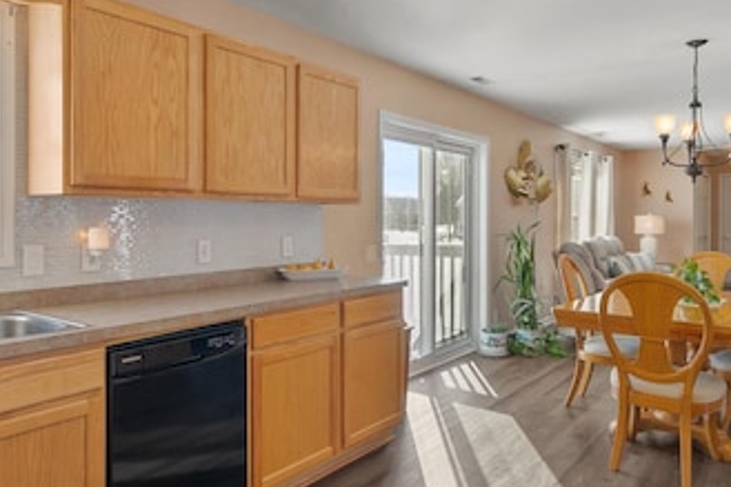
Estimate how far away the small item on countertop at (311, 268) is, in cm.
358.2
